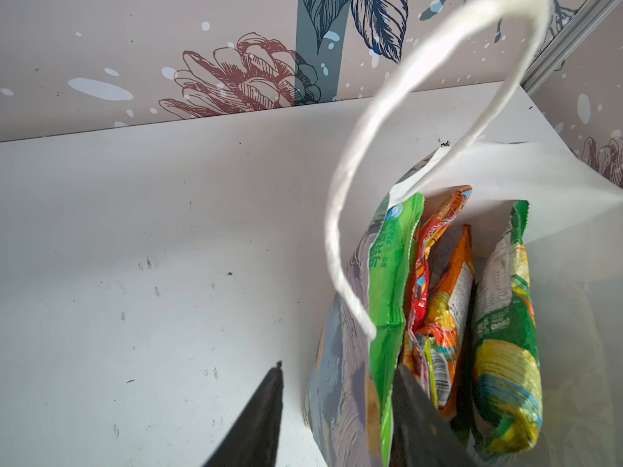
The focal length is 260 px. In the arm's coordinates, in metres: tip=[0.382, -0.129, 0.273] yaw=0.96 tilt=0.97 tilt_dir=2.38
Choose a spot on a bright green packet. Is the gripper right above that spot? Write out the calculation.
Bright green packet: at (389, 255)
Going straight down, the gripper lands at: (291, 376)
Offset right in the picture ≈ 0.048 m
Offset up in the picture ≈ 0.069 m
Picture right, in the arm's axes = (cos(yaw), sin(yaw)) = (cos(0.96), sin(0.96)) = (0.574, 0.819)
Picture up, in the arm's axes = (-sin(yaw), cos(yaw)) = (-0.819, 0.574)
Move = offset right · picture right + offset up · picture up = 0.048 · (0.574, 0.819) + 0.069 · (-0.819, 0.574) = (-0.029, 0.079) m
Target = tip + move = (0.382, -0.129) + (-0.029, 0.079) = (0.353, -0.050) m
Distance to move = √((-0.029)² + 0.079²) = 0.084 m
Lined up (within 0.02 m)? 0.084 ≥ 0.02, so no
